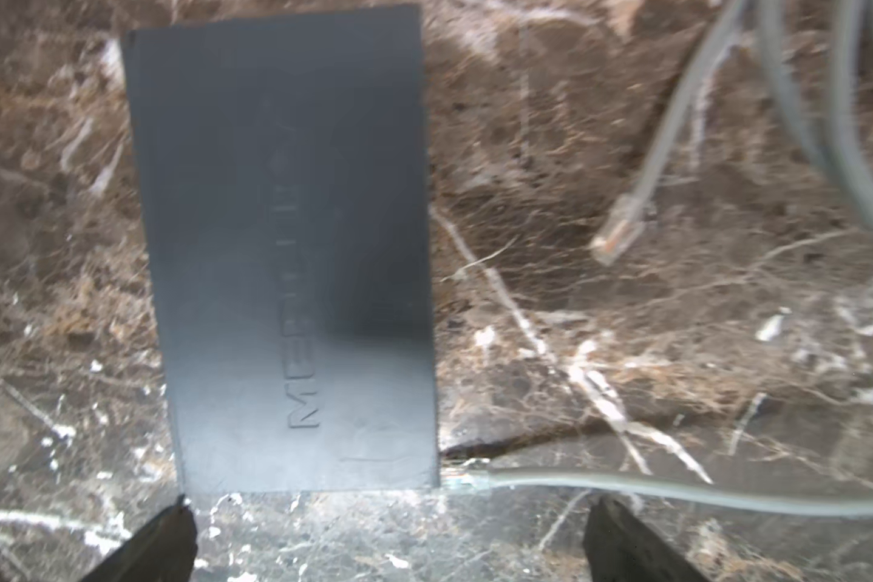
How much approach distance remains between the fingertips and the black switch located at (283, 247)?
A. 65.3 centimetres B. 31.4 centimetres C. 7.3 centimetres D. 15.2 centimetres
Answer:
C
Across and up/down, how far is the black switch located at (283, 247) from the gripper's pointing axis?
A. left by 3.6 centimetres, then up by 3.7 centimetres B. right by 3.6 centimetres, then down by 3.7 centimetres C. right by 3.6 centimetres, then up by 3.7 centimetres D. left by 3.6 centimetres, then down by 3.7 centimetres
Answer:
A
